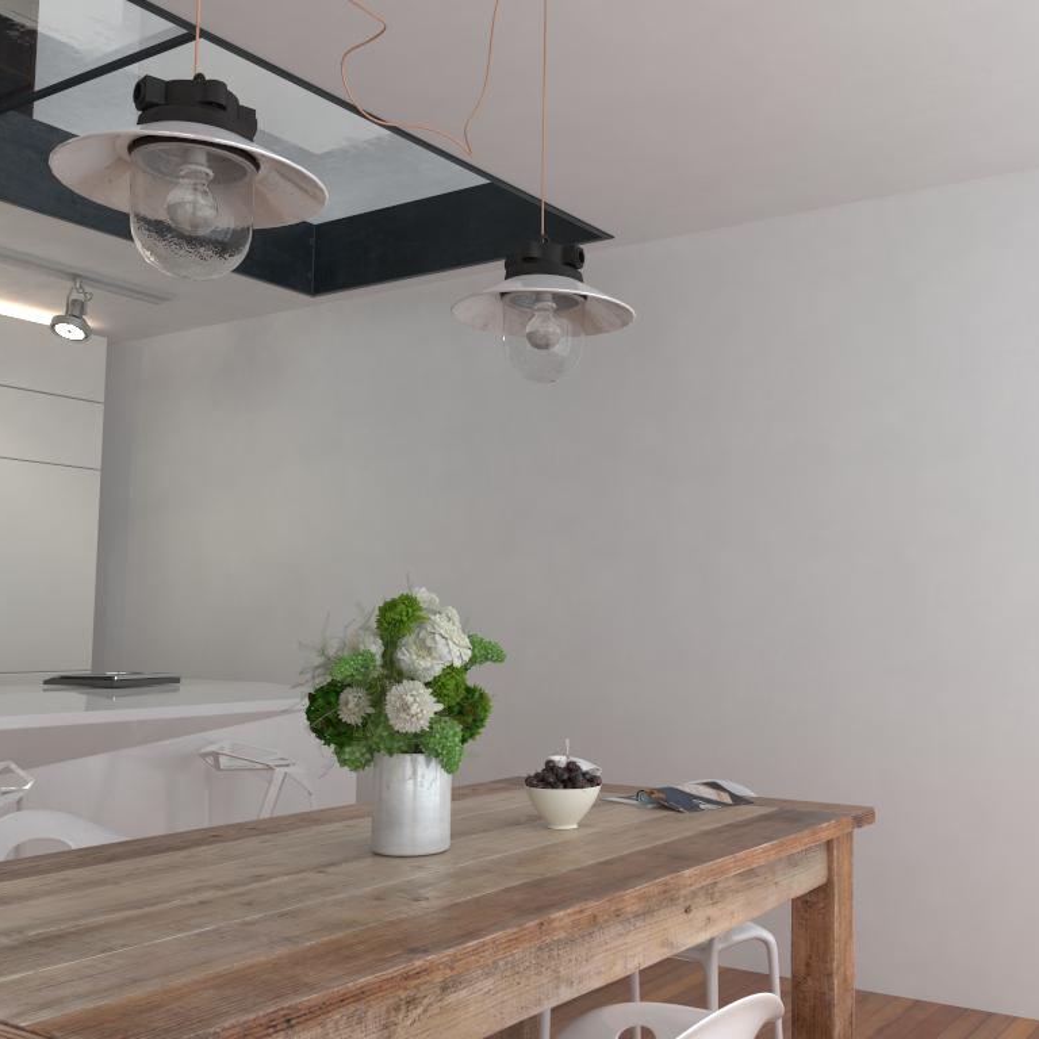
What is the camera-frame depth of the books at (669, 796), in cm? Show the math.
Edge pixels: (606, 797), (751, 802)
True size across the line of sight ≈ 31.9 cm
Size in pixels = √((751 − 606)² + (802 − 797)²) = 145 px
Focal length ≈ 1200 px
Depth = focal length × true size ÷ size in pixels = 1200 × 31.9 ÷ 145 = 264.0 cm
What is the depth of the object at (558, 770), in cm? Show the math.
Edge pixels: (525, 779), (601, 779)
True size across the line of sight ≈ 14.6 cm
Size in pixels = 601 − 525 = 76 px
Depth = focal length × true size ÷ size in pixels = 1200 × 14.6 ÷ 76 = 230.5 cm
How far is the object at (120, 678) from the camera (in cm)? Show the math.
Edge pixels: (43, 680), (181, 679)
True size across the line of sight ≈ 48.1 cm
Size in pixels = √((181 − 43)² + (680 − 679)²) = 138 px
Depth = focal length × true size ÷ size in pixels = 1200 × 48.1 ÷ 138 = 418.3 cm
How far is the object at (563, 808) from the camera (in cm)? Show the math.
Edge pixels: (527, 793), (599, 792)
True size across the line of sight ≈ 13.6 cm
Size in pixels = √((599 − 527)² + (793 − 792)²) = 72 px
Depth = focal length × true size ÷ size in pixels = 1200 × 13.6 ÷ 72 = 226.7 cm
